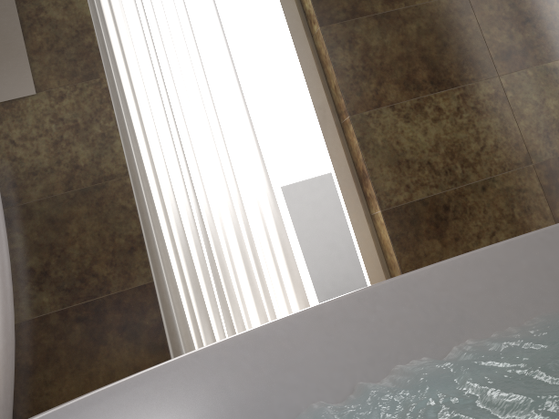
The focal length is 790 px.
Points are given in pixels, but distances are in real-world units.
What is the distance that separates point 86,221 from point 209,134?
0.50 m

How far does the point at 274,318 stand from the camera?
8.84ft

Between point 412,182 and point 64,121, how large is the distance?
4.10 feet

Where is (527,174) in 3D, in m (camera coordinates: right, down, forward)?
(0.93, -0.13, 2.99)

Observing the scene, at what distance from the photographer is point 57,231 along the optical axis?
264cm

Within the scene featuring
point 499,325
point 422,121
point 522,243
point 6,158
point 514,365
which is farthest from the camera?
point 422,121

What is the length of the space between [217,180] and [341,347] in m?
1.48

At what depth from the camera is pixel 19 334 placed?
8.47ft

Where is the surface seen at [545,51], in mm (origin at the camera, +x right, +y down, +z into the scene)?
(1060, -623, 3074)

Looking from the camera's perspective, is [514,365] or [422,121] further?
[422,121]

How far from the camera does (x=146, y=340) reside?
2655 millimetres

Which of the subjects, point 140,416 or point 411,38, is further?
point 411,38

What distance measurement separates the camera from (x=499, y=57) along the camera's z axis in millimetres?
3031

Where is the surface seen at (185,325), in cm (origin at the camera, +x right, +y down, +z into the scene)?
(-30, 36, 262)

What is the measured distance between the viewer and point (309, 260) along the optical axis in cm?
544

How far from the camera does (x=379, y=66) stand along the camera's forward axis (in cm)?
293

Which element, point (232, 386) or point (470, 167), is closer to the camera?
point (232, 386)

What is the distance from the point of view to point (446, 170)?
2927 millimetres

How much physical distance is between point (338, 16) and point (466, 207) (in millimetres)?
846

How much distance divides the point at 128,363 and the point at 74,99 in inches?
34.7

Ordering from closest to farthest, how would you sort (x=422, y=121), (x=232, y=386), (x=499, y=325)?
(x=232, y=386), (x=499, y=325), (x=422, y=121)

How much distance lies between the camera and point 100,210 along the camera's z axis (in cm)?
267

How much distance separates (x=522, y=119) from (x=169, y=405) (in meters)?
2.26
